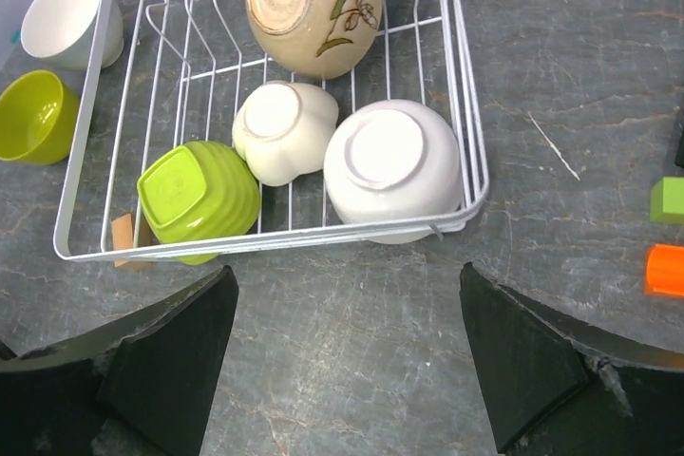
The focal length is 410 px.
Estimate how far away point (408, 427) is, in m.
0.30
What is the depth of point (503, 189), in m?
0.33
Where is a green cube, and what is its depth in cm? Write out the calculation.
Location: (679, 199)
Endpoints: (678, 223), (680, 177)
Size in pixels = sqrt((680 - 678)^2 + (223 - 177)^2) = 46 px
Real size: about 3.1 cm
Distance = focal length * real size / size in pixels = 410 * 3.1 / 46 = 27.6 cm
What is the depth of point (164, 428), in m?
0.09
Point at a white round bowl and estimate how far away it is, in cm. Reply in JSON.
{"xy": [392, 165], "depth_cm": 27.6}
